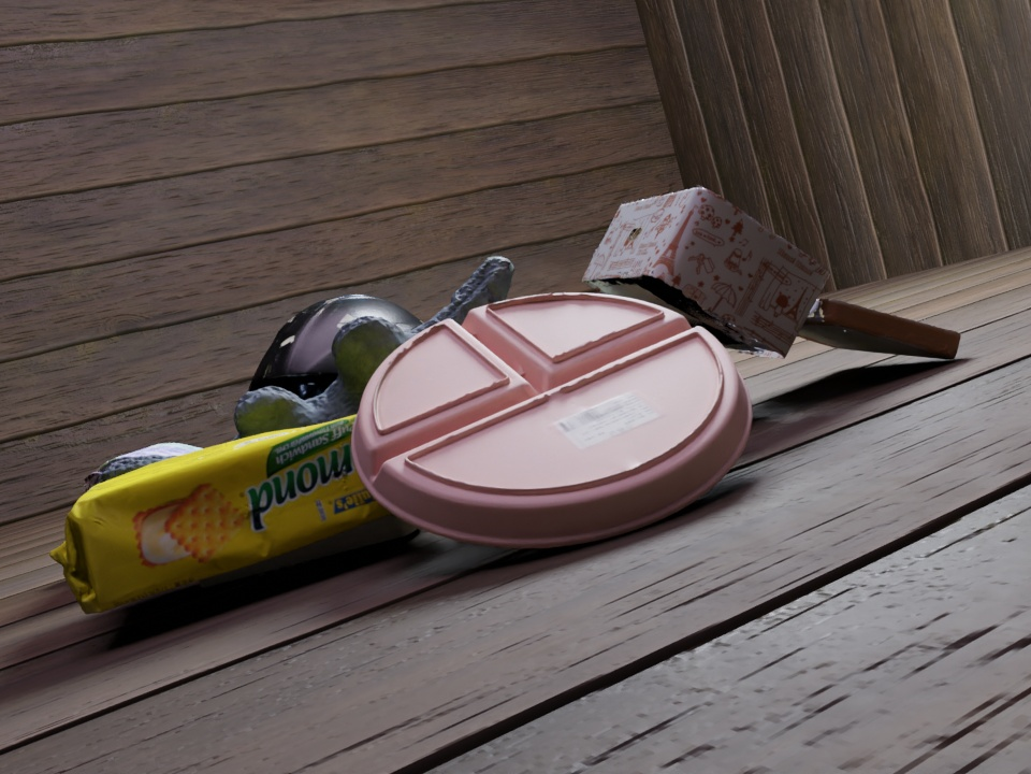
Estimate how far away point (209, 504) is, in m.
0.60
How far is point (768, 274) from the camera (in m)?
0.77
